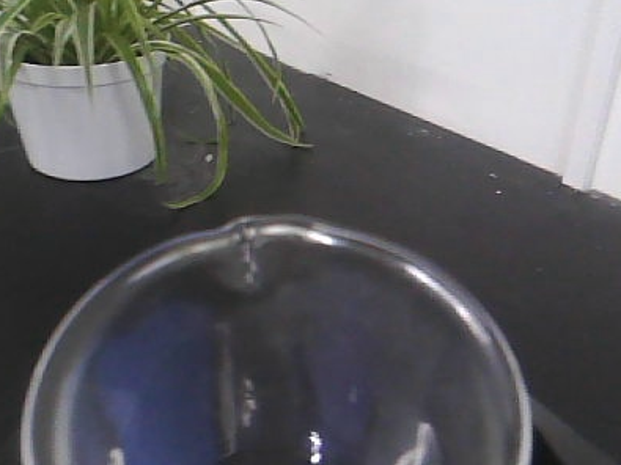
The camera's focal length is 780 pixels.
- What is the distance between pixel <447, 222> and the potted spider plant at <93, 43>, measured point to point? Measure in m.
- 0.377 m
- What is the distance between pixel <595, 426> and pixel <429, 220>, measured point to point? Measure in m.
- 0.291 m
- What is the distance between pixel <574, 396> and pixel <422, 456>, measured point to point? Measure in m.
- 0.505 m
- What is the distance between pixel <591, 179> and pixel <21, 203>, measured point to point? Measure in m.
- 0.591 m
